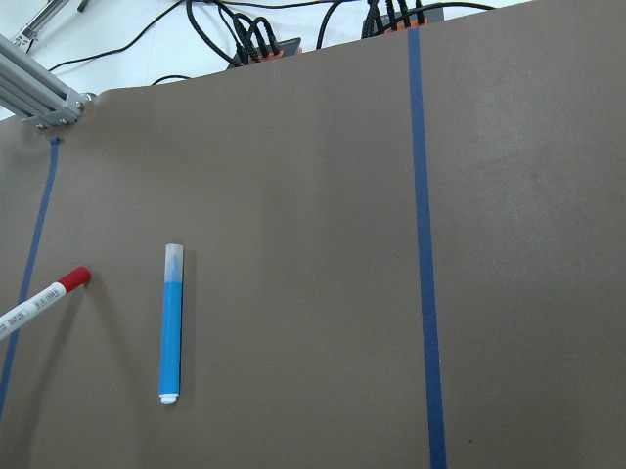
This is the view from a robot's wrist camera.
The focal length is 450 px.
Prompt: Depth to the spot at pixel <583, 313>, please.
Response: 29.4 cm

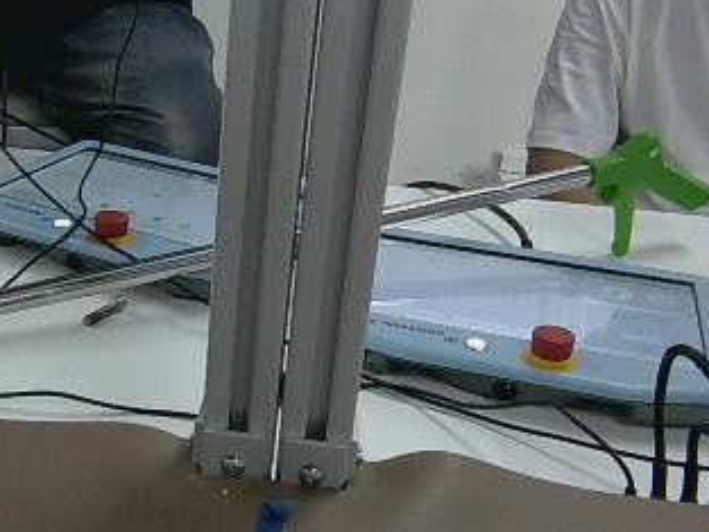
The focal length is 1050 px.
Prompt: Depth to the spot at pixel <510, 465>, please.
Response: 67.0 cm

